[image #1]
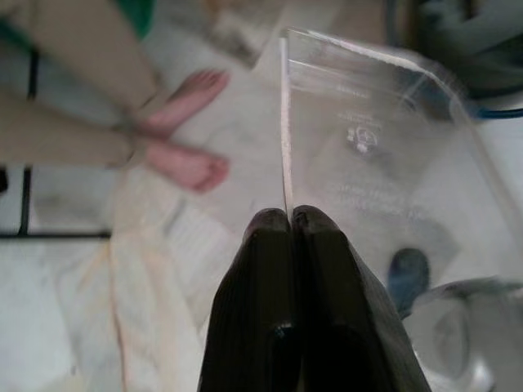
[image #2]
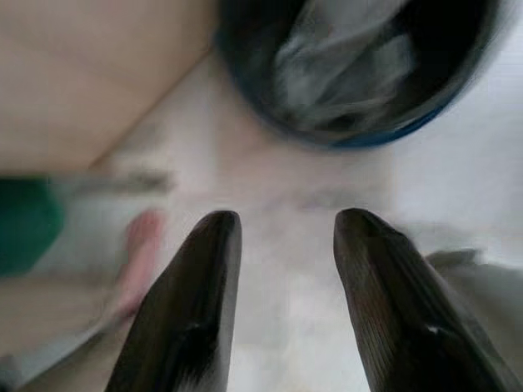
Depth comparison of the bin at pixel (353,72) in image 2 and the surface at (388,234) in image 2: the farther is the bin at pixel (353,72) in image 2.
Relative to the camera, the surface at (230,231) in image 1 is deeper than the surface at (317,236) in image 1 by 65 centimetres.
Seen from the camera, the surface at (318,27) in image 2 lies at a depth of 51 centimetres.
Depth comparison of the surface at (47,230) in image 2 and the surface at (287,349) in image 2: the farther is the surface at (47,230) in image 2.
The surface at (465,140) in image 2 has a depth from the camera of 55 centimetres.
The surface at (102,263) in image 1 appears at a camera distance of 80 centimetres.
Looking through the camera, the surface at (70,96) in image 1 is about 89 centimetres away.
